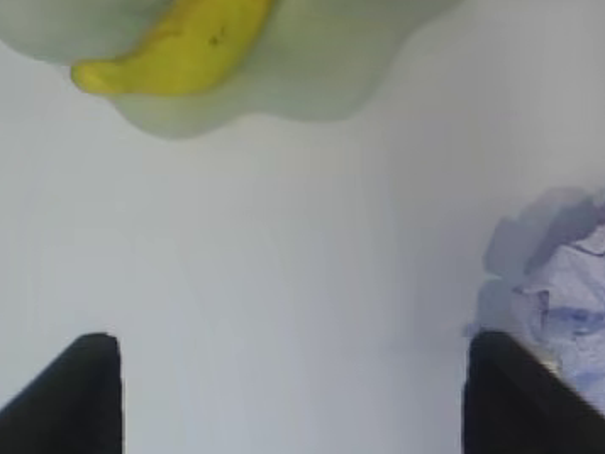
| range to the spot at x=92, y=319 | 37.6 cm. |
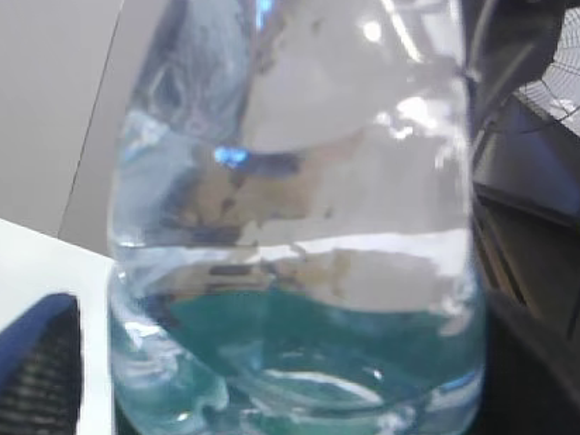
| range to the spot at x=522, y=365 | 9.9 cm. |
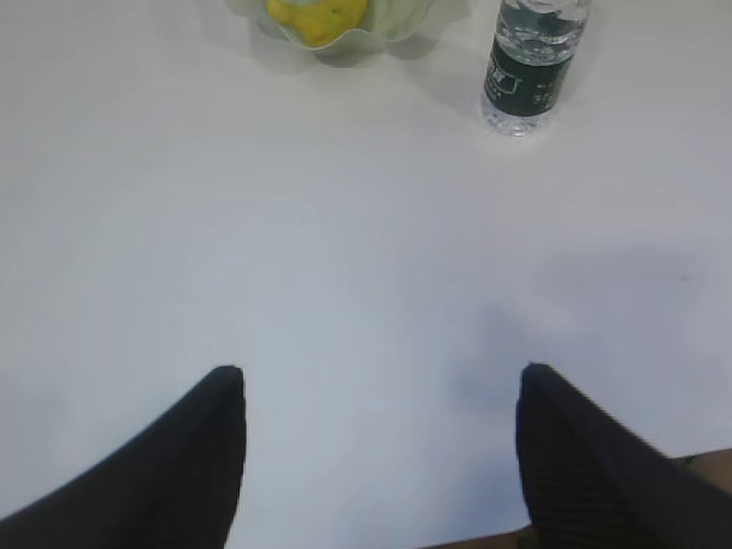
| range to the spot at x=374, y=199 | 46.3 cm. |
